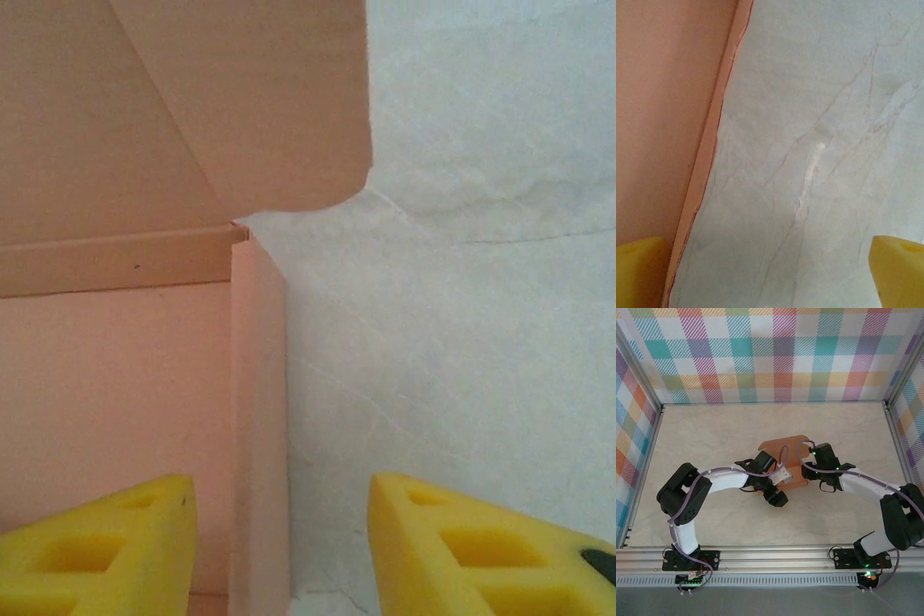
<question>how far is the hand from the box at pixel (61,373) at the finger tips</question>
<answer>The box at pixel (61,373) is 114 millimeters away.</answer>
